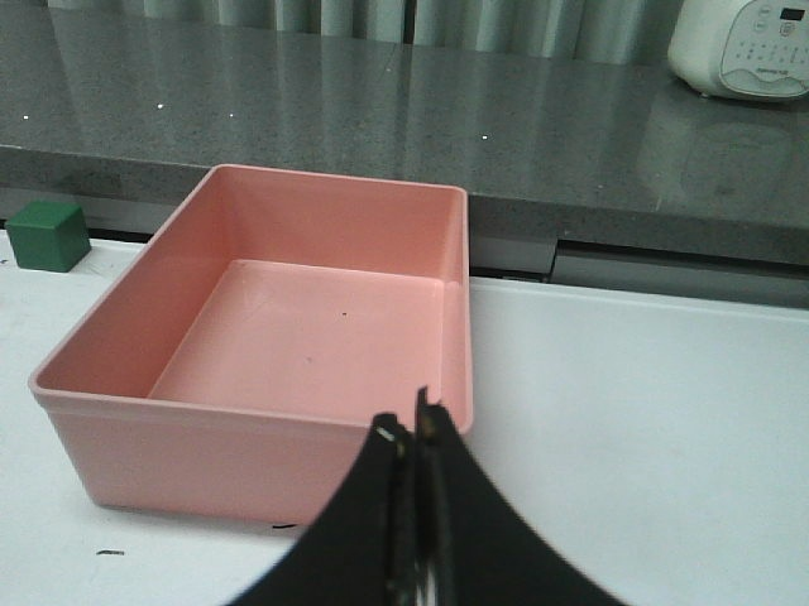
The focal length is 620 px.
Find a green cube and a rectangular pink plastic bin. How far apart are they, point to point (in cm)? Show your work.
Green cube: at (48, 239), depth ≈ 57.9 cm
Rectangular pink plastic bin: at (291, 309), depth ≈ 56.8 cm
Difference in the image plane ≈ 23.4 cm
Depth difference = 57.9 - 56.8 = 1.1 cm
Distance = √(difference in the image plane² + depth difference²) = √(23.4² + 1.1²) = 23.4 cm
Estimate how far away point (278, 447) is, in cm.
34.1
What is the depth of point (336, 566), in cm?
6.8
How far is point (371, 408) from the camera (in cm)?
47.2
